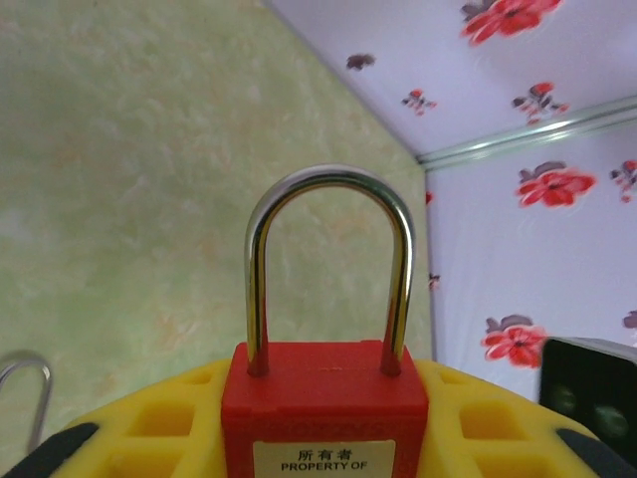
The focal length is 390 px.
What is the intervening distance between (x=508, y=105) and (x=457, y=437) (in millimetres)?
699

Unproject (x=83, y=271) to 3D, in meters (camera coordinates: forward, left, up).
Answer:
(0.238, 0.144, -0.020)

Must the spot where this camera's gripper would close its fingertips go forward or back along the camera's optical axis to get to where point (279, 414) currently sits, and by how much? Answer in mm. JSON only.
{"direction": "back", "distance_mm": 26}

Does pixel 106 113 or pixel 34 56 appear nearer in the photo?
pixel 34 56

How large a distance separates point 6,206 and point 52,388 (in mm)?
103

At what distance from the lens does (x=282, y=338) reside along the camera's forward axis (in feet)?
1.23

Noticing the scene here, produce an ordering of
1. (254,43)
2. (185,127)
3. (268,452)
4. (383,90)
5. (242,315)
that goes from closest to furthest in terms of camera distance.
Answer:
(268,452) → (185,127) → (242,315) → (254,43) → (383,90)

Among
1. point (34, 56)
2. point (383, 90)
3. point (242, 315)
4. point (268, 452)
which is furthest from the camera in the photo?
point (383, 90)

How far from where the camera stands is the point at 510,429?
6.9 cm

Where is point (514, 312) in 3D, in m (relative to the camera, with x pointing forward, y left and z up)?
(0.665, -0.334, -0.126)

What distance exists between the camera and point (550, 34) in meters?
0.51

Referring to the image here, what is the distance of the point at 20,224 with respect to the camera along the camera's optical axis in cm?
21.4

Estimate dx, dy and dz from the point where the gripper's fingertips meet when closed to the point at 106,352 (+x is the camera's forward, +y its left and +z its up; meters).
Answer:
(0.147, 0.133, -0.041)

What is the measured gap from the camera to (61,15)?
0.25 m

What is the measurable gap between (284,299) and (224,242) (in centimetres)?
9.0

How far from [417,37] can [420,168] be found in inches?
11.28

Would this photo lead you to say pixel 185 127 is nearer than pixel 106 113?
No

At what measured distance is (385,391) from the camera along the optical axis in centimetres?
7.4

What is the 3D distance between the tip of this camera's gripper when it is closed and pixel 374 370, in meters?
0.02

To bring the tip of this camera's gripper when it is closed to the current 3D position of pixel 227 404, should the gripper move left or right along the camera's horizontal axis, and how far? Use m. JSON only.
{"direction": "left", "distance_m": 0.018}

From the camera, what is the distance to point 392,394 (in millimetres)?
74

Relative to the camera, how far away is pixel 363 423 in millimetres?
70

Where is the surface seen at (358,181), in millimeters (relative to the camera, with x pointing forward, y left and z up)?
(70, -7, 10)

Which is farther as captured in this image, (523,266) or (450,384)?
(523,266)

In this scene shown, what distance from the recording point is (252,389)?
2.91 inches

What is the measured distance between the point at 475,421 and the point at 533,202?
719mm

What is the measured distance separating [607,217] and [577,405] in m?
0.62
